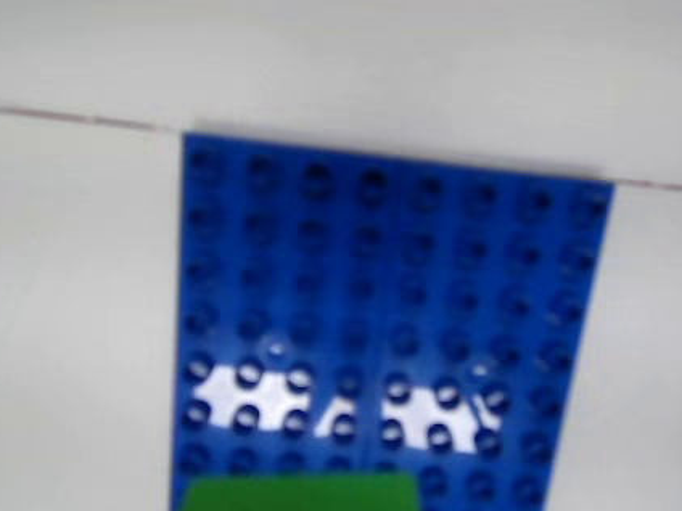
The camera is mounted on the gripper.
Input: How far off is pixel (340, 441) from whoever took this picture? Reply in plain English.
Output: The camera depth at pixel (340, 441) is 16.1 in.
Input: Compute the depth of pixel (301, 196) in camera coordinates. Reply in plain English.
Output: Seen from the camera, pixel (301, 196) lies at a depth of 15.4 in.
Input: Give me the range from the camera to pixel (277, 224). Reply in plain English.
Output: The camera sees pixel (277, 224) at a depth of 15.4 in.
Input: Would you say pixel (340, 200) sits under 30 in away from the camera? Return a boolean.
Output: true
